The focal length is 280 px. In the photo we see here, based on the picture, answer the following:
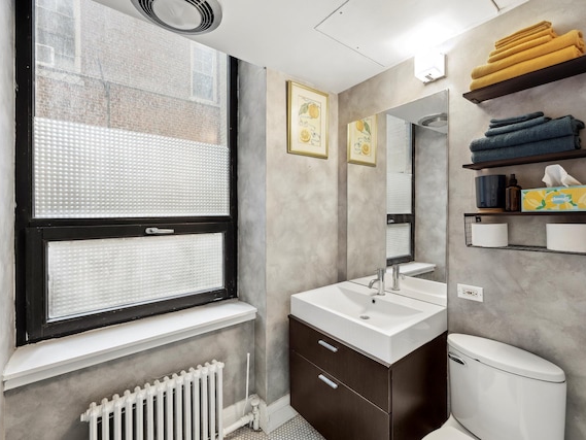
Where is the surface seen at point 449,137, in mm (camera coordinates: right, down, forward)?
(839, -440, 1483)

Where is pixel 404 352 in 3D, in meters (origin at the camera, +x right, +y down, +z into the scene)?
(0.51, 0.60, 1.27)

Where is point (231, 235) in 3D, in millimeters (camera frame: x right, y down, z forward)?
(-440, 111, 2035)

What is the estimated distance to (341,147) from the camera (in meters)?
2.16

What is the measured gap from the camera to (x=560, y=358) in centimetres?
113

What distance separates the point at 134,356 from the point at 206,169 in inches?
45.7

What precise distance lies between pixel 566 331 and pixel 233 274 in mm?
1800

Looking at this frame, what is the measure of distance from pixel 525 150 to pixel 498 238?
38 centimetres

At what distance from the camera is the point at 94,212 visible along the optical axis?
153cm

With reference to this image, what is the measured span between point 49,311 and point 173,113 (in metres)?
1.27

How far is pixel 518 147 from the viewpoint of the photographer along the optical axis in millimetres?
1145

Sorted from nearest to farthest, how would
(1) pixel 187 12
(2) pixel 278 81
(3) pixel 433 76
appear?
(1) pixel 187 12
(3) pixel 433 76
(2) pixel 278 81

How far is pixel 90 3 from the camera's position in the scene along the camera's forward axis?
1.54 meters

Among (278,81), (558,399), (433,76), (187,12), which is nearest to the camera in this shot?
(558,399)

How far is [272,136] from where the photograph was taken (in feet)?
5.92

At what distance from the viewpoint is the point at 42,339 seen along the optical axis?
55.7 inches

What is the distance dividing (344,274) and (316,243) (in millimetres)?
335

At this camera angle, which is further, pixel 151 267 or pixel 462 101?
pixel 151 267

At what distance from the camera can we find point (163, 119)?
1.75m

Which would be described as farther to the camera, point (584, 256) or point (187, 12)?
point (187, 12)

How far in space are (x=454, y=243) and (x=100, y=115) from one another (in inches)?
79.4

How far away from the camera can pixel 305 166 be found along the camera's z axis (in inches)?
78.2

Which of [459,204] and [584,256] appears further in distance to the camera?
[459,204]
